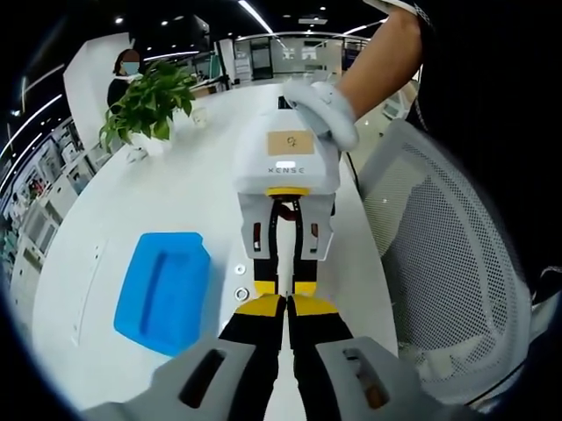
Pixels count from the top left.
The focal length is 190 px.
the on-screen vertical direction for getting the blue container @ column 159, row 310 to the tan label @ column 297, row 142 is up
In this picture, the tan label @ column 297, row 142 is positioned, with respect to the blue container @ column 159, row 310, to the right.
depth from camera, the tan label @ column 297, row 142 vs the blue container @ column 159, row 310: closer
